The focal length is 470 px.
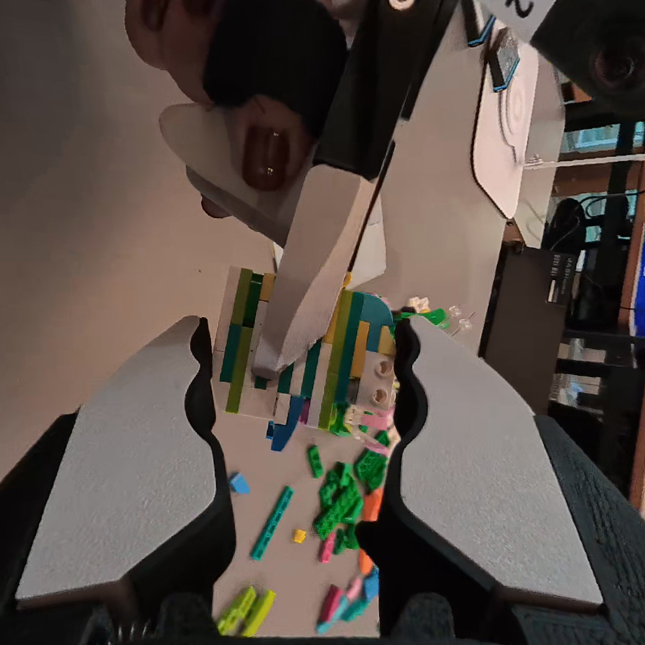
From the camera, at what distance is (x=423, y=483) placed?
0.248 ft

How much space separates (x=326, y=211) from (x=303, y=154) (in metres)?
0.02

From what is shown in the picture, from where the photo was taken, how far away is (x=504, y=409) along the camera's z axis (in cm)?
9.3

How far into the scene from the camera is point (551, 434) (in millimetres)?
87

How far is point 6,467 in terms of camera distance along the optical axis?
0.17 metres

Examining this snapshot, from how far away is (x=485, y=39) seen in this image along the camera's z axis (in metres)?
0.51

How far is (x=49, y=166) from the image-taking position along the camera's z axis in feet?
0.58

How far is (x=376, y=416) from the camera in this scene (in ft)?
0.43

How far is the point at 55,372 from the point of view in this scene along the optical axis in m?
0.18

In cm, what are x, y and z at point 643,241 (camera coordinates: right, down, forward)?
(111.2, -27.0, 169.2)

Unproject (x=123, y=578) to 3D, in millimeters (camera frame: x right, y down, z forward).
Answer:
(-27, 35, 60)

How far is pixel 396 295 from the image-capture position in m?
0.40

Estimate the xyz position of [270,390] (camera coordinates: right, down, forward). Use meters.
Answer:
(-0.014, 0.019, 0.127)
